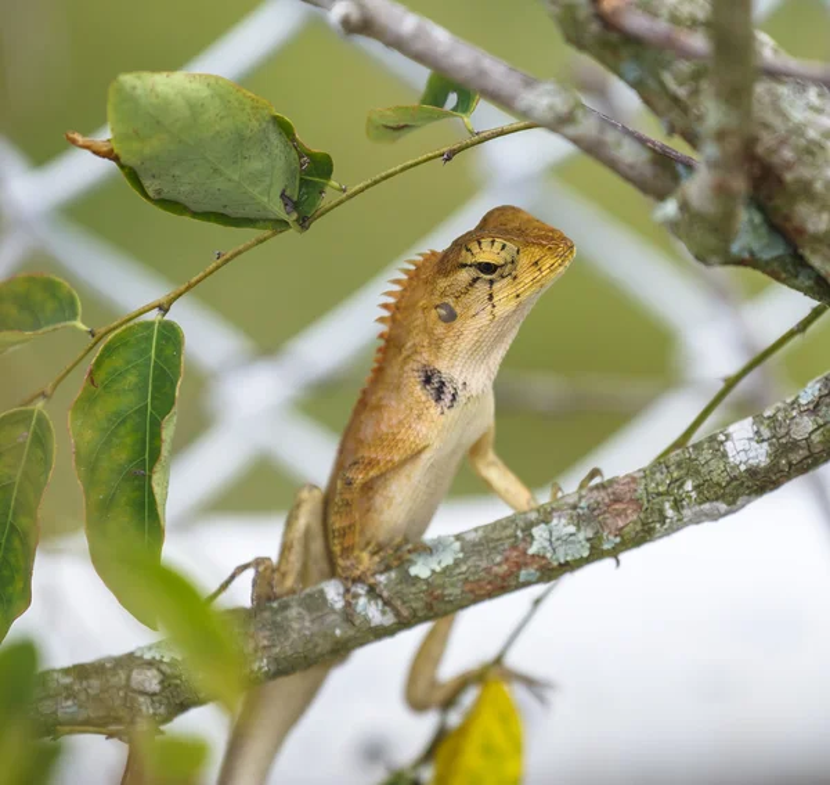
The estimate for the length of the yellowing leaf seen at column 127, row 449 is 0.044 m.
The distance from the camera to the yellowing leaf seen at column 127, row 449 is 0.246 m.
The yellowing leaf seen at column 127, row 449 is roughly 0.015 m across.
